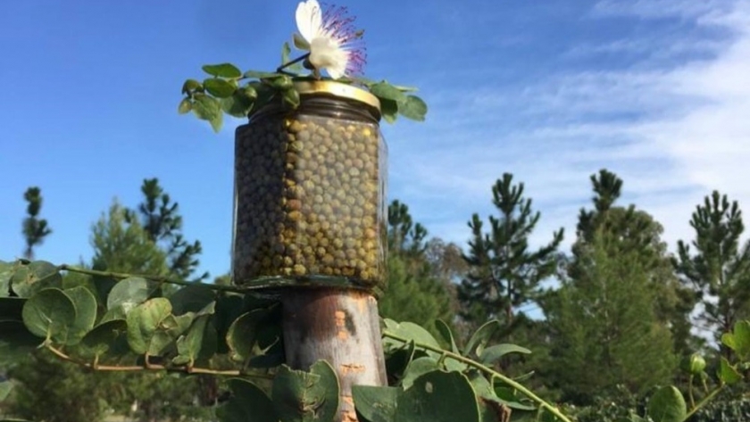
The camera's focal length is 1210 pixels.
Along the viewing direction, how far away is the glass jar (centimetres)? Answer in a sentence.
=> I'd estimate 77.7 centimeters.
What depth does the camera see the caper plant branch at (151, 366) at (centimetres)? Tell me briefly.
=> Approximately 78.8 centimeters.
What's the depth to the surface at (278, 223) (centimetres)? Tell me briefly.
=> Looks like 77.1 centimeters.
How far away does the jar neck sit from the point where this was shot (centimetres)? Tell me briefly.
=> About 79.5 centimeters.
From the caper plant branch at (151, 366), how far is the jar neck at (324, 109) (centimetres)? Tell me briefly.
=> Approximately 20.2 centimeters.
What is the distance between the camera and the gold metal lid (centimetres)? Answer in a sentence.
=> The gold metal lid sits about 79.5 centimeters away.
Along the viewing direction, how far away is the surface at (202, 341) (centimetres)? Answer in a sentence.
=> It's 80.7 centimeters away.
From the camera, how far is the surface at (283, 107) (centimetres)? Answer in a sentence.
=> It's about 78.8 centimeters away.
